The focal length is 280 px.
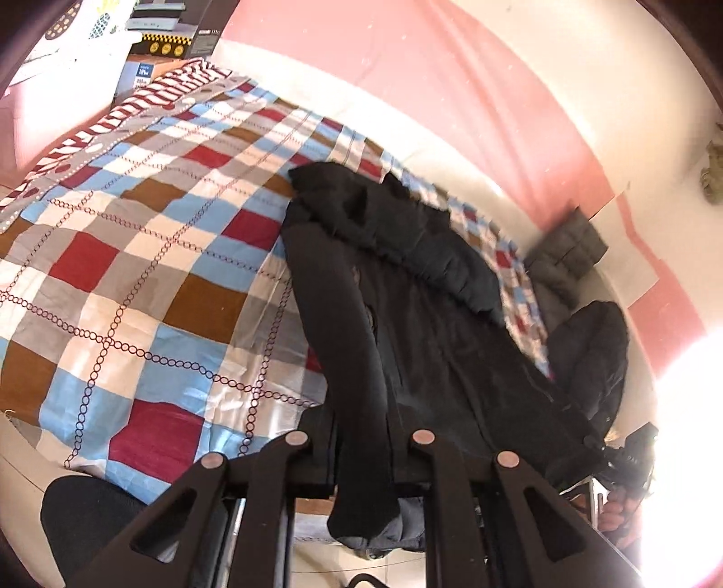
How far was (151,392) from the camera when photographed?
176 millimetres

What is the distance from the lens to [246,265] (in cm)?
31.5

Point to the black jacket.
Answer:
[406,316]

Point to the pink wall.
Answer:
(430, 91)

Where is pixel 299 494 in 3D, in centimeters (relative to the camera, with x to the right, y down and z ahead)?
(-1.7, 5.2, 6.6)

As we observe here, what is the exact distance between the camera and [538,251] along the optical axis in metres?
1.076

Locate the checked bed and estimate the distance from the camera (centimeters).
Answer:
(134, 271), 21.7 centimeters

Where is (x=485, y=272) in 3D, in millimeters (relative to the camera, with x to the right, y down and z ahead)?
(264, -80, 531)

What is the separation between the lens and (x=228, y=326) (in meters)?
0.259

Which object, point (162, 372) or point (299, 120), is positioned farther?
point (299, 120)

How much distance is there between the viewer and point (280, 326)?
30.1 cm

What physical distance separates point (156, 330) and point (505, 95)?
3.562 feet

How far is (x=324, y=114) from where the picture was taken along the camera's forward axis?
73.9 cm

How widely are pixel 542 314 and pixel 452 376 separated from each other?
0.890 meters

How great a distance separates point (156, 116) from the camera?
13.35 inches

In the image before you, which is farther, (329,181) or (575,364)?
(575,364)

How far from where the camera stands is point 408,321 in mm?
348

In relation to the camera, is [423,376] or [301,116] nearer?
[423,376]

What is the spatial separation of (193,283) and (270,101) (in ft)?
2.165

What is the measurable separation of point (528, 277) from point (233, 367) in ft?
4.064
